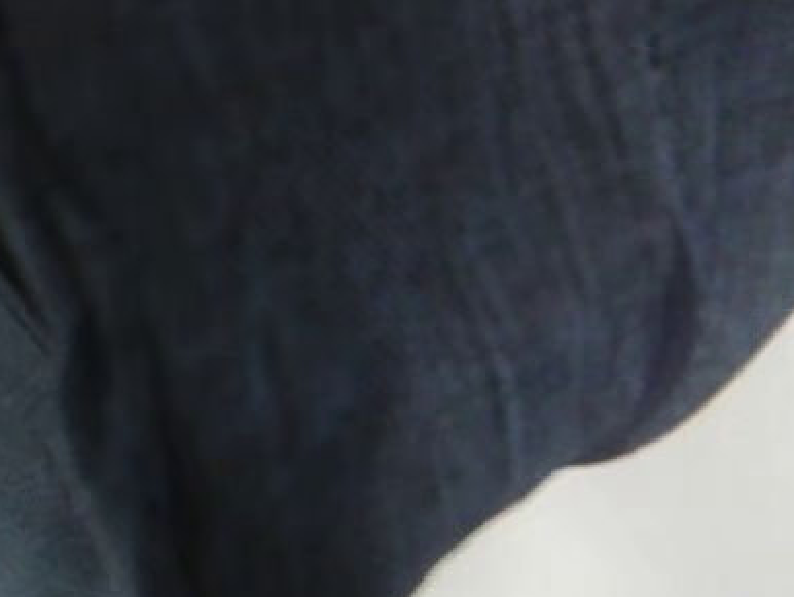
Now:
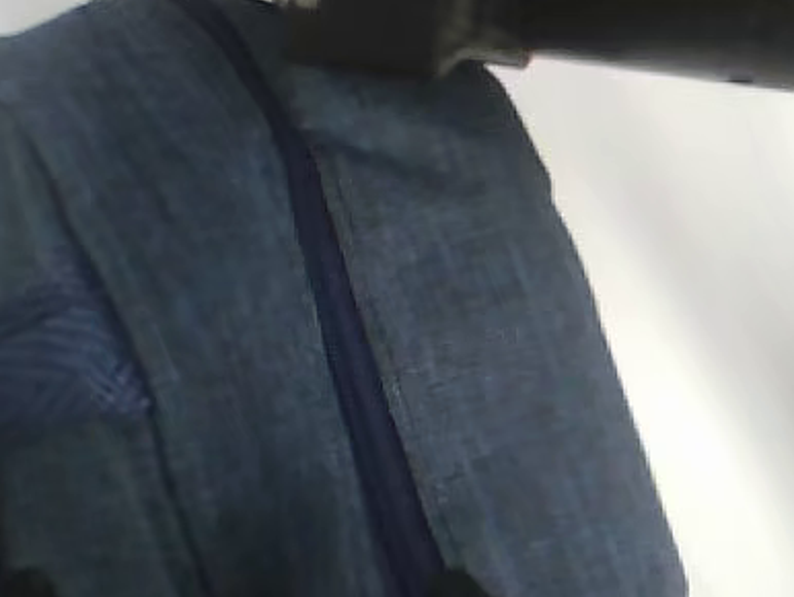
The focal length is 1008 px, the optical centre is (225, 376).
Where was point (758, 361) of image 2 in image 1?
out of view
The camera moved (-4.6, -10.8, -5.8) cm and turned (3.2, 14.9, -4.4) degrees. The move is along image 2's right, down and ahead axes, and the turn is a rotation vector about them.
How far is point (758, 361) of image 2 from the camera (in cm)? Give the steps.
Same point in image 1: out of view, so can't triangulate
Depth by eye ≈ 44.7 cm
